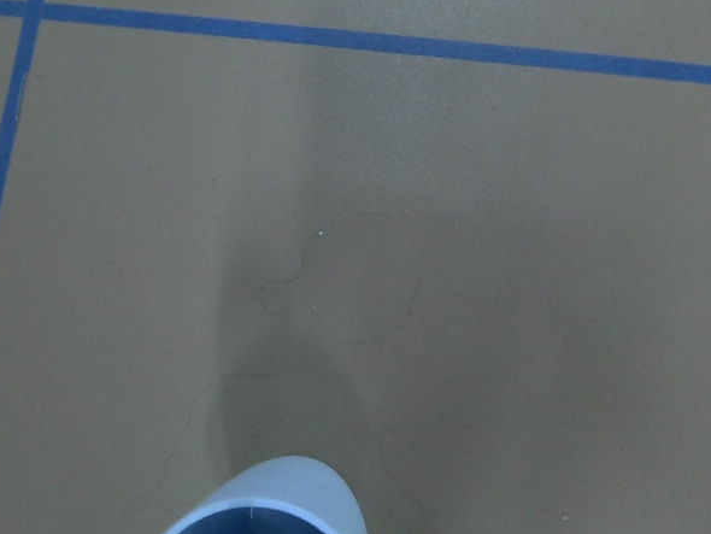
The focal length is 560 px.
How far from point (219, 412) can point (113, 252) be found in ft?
0.335

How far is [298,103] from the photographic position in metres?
0.299

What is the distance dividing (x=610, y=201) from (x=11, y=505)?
0.348m

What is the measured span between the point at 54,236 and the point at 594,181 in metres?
0.288

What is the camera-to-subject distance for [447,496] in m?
0.279

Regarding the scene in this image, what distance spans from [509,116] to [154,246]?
0.200 meters

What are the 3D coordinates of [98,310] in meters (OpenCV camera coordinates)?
(-0.136, 0.023, 0.293)

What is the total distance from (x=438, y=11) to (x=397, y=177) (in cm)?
9.4

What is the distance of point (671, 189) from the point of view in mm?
289

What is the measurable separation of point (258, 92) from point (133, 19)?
8.3 cm

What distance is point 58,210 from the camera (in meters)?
0.298

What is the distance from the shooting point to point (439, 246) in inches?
11.42

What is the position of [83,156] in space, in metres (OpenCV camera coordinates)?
(-0.148, -0.060, 0.300)

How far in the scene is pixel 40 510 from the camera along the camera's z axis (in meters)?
0.284

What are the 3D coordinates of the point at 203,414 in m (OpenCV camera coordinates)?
(-0.079, 0.076, 0.286)

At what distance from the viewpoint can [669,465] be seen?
277 mm

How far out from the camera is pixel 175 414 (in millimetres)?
287

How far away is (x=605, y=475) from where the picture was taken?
0.278 metres
